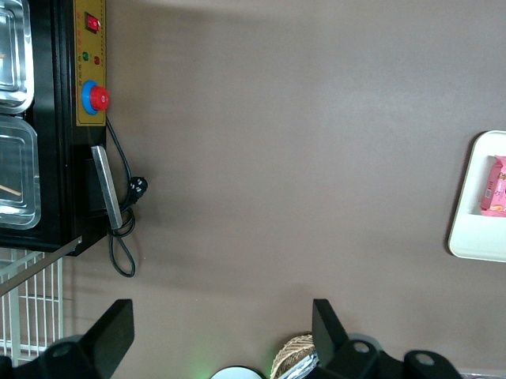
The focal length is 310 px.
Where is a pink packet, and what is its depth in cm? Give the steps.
Pixel: (492, 204)
Edge pixels: (493, 165), (493, 215)
Apparent size = 215 − 165 = 50 px
Physical size ≈ 9.6 cm
Distance = focal length × physical size / apparent size = 310 × 9.6 / 50 = 59.5 cm
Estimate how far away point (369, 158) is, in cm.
58.7
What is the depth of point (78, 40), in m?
0.466
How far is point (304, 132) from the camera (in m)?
0.581
